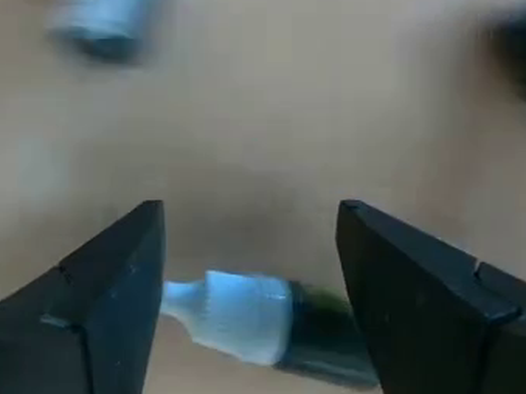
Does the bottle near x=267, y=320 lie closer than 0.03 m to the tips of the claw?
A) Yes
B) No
A)
